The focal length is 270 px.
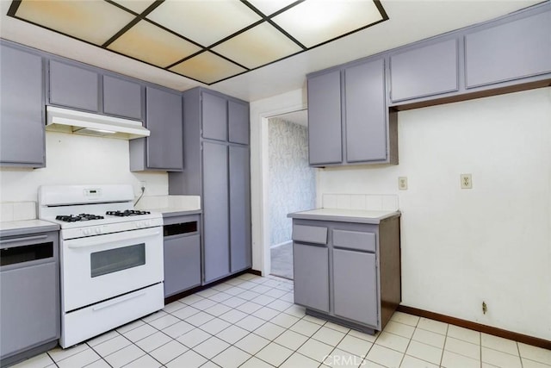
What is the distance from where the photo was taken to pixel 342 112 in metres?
2.57

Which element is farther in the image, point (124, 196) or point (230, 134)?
point (230, 134)

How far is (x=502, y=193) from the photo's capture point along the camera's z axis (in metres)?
2.09

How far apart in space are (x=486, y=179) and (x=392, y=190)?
2.37 ft

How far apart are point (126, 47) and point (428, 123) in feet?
8.58

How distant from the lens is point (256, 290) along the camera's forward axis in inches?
123

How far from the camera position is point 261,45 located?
7.22 feet

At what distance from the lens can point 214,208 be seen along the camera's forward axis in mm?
3223

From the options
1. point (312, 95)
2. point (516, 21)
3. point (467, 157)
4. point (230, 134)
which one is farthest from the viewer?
point (230, 134)

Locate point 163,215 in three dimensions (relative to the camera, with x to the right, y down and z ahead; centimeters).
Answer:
(-110, 30, 268)

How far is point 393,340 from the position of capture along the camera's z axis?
2066 mm

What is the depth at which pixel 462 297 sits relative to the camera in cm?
225

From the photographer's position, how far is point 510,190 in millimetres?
2057

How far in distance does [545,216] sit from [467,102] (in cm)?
100

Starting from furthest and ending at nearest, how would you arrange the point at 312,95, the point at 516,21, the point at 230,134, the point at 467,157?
1. the point at 230,134
2. the point at 312,95
3. the point at 467,157
4. the point at 516,21

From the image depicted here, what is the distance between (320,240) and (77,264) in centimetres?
190

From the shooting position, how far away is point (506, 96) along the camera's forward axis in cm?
206

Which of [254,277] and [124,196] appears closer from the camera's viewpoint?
[124,196]

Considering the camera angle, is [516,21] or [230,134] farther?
[230,134]

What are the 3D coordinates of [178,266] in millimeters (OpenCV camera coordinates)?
(-1000, 853, 2814)

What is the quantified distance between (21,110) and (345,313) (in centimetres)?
301

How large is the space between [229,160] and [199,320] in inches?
70.7

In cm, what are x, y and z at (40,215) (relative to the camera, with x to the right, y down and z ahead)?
(-201, 26, 232)
